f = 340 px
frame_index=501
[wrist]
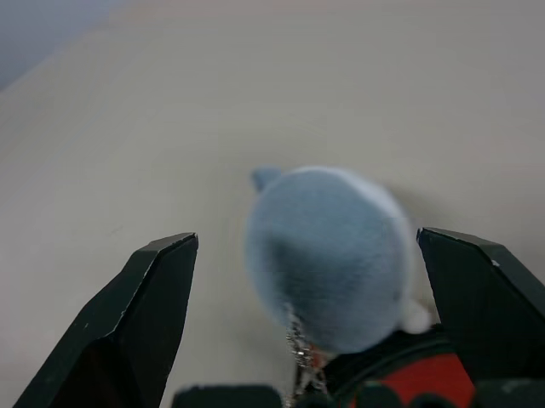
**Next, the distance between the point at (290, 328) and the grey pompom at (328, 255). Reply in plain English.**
The distance separating the point at (290, 328) and the grey pompom at (328, 255) is roughly 32 mm.

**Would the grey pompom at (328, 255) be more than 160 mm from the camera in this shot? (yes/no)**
no

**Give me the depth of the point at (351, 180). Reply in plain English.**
The distance between the lens and the point at (351, 180) is 122 mm.

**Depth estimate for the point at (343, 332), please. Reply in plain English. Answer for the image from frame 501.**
The point at (343, 332) sits 122 mm from the camera.

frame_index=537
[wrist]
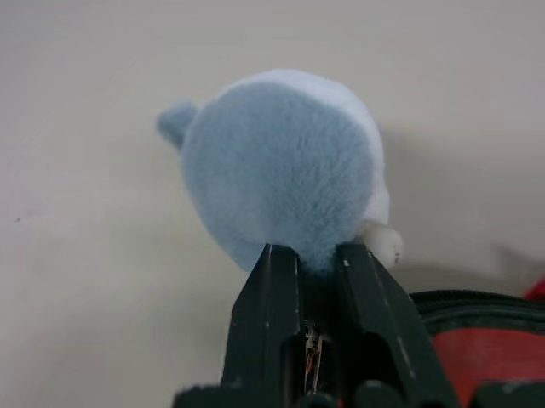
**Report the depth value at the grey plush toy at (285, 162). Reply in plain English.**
The picture puts the grey plush toy at (285, 162) at a depth of 80 mm.

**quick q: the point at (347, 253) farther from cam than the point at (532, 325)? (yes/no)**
no

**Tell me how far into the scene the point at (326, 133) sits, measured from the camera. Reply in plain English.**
The point at (326, 133) sits 79 mm from the camera.

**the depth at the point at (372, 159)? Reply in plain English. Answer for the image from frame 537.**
The distance between the camera and the point at (372, 159) comes out to 81 mm.

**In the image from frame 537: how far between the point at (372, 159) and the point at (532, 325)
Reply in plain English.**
Between the point at (372, 159) and the point at (532, 325), the distance is 98 mm.

